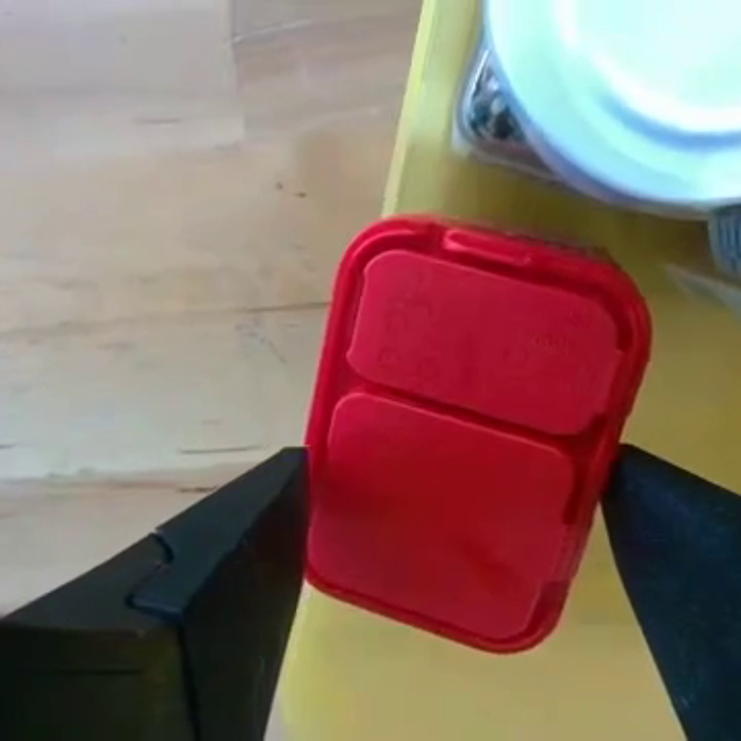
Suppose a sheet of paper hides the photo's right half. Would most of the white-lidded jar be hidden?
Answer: yes
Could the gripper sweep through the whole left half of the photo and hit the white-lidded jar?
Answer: no
